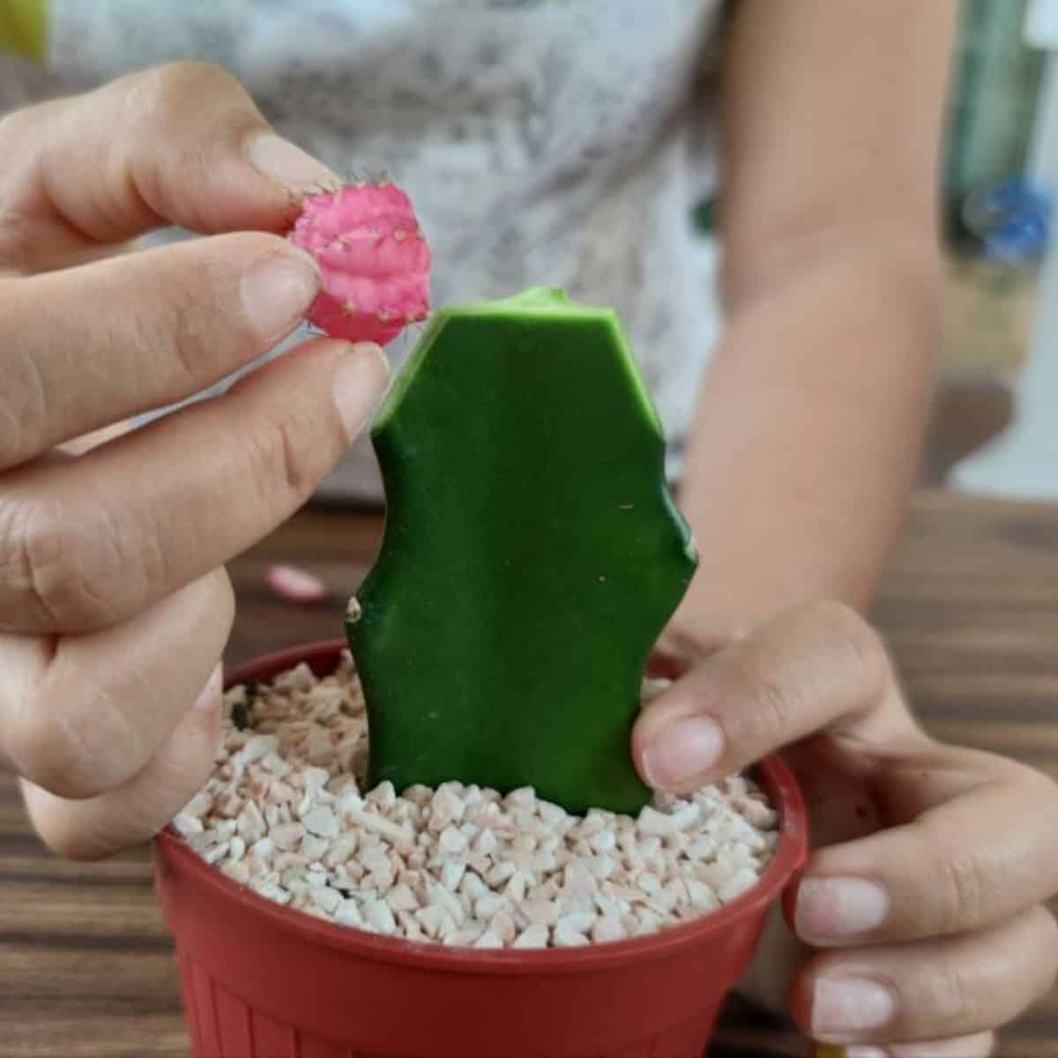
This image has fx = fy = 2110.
the pot rim @ (498, 957) length	0.104 metres
